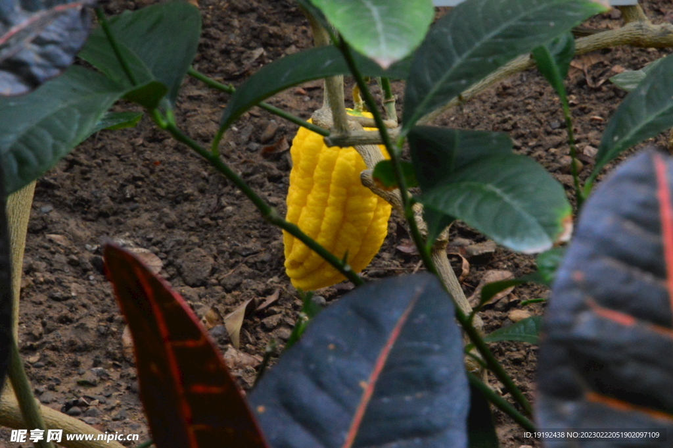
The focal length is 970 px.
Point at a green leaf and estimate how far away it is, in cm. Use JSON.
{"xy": [300, 75], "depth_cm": 67.8}
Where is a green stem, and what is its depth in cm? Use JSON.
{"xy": [417, 233], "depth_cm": 66.0}
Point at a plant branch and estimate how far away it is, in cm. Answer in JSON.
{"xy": [263, 205], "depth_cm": 67.8}
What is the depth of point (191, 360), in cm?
51.8
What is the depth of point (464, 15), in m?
0.68
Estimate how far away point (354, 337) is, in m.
0.57
